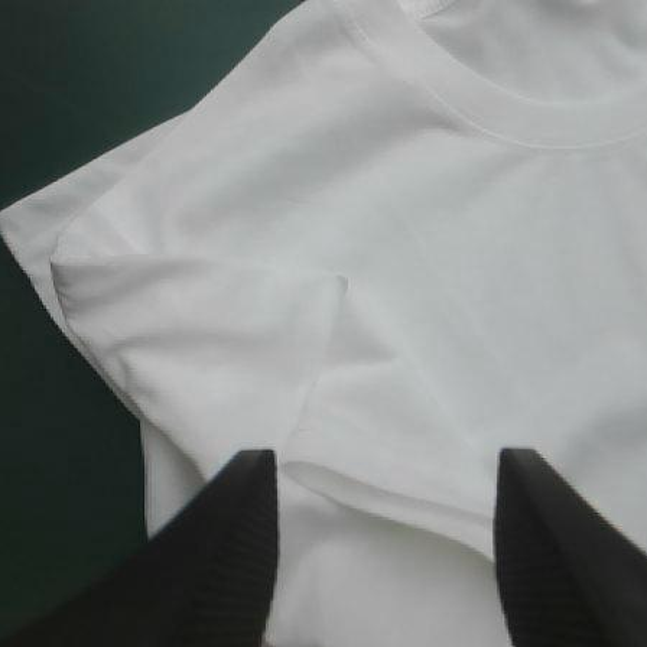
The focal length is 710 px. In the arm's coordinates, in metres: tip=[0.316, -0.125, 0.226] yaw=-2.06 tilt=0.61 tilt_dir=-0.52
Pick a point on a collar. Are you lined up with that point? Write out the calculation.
Collar: pixel (581, 123)
Going straight down, the gripper lands at: (386, 494)
Gap right in the image: about 0.086 m
Gap up in the image: about 0.148 m
Image right, in the arm's axes = (cos(yaw), sin(yaw)) = (cos(-2.06), sin(-2.06)) = (-0.470, -0.883)
Image up, in the arm's axes = (-sin(yaw), cos(yaw)) = (0.883, -0.470)
Move = gap right * image right + gap up * image up = 0.086 * (-0.470, -0.883) + 0.148 * (0.883, -0.470) = (0.090, -0.145) m
Goal = tip + move = (0.316, -0.125) + (0.090, -0.145) = (0.406, -0.270) m
Distance to move = sqrt(0.090^2 + (-0.145)^2) = 0.171 m
Lined up (within 0.02 m)? 0.171 >= 0.02, so no
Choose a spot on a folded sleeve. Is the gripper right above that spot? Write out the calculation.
Folded sleeve: pixel (204, 348)
Going straight down, the gripper lands at: (386, 494)
Gap right in the image: about -0.067 m
Gap up in the image: about 0.055 m
Image right, in the arm's axes = (cos(yaw), sin(yaw)) = (cos(-2.06), sin(-2.06)) = (-0.470, -0.883)
Image up, in the arm's axes = (-sin(yaw), cos(yaw)) = (0.883, -0.470)
Move = gap right * image right + gap up * image up = -0.067 * (-0.470, -0.883) + 0.055 * (0.883, -0.470) = (0.080, 0.033) m
Goal = tip + move = (0.316, -0.125) + (0.080, 0.033) = (0.396, -0.092) m
Distance to move = sqrt(0.080^2 + 0.033^2) = 0.087 m
Lined up (within 0.02 m)? 0.087 >= 0.02, so no
